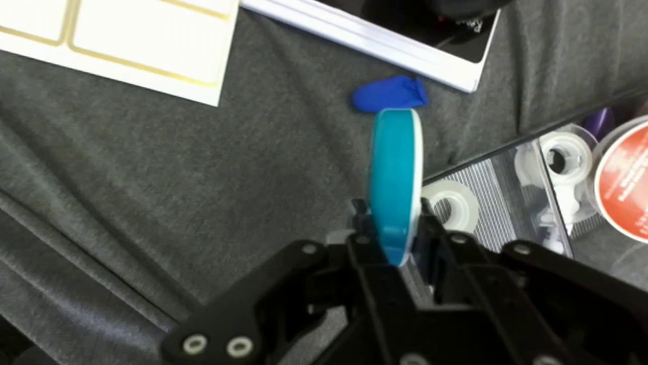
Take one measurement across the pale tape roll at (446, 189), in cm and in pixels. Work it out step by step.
Actual size ≈ 5.6 cm
Edges: (438, 181), (473, 231)
Apparent size = sqrt((473 - 438)^2 + (231 - 181)^2) = 61 px
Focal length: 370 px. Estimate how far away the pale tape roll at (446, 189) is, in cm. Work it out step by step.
Depth = focal length * actual size / apparent size = 370 * 5.6 / 61 = 34.0 cm
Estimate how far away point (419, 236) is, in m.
0.15
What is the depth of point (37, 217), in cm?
26.7
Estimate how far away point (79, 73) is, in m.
0.27
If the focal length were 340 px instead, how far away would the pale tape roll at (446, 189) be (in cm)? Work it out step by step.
Depth = focal length * actual size / apparent size = 340 * 5.6 / 61 = 31.2 cm
